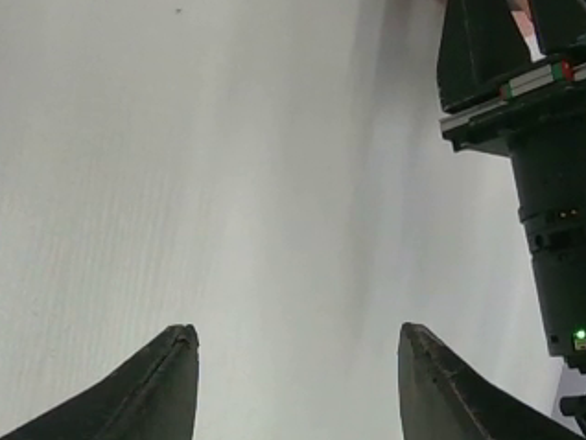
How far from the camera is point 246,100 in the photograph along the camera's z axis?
31.6 centimetres

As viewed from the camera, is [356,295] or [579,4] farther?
[356,295]

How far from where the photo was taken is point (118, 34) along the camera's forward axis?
0.257 meters

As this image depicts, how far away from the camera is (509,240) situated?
59.9 cm

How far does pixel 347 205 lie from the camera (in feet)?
1.293

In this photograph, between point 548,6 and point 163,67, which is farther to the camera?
point 548,6

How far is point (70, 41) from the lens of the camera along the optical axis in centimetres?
24.2

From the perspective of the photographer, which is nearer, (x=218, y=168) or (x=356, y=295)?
(x=218, y=168)

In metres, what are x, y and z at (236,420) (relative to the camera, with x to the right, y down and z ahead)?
(-0.028, 0.100, 0.353)

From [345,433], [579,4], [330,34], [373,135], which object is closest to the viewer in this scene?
[579,4]

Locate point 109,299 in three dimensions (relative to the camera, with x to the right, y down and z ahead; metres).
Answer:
(-0.070, 0.031, 0.275)

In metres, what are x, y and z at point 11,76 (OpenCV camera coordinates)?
(-0.089, -0.045, 0.228)

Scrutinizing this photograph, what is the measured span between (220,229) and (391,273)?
16.5 centimetres

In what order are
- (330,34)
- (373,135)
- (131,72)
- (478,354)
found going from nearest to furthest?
(131,72), (330,34), (373,135), (478,354)

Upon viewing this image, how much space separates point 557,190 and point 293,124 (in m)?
0.124

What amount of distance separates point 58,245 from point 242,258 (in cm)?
10.1

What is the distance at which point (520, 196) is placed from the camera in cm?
34.0

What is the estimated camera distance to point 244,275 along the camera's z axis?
1.105 ft

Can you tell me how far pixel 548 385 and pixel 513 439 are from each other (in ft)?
2.513

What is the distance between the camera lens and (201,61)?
29.1 centimetres

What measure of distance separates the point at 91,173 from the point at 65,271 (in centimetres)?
3.6

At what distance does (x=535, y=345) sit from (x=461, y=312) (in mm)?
214

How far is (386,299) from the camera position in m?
0.450
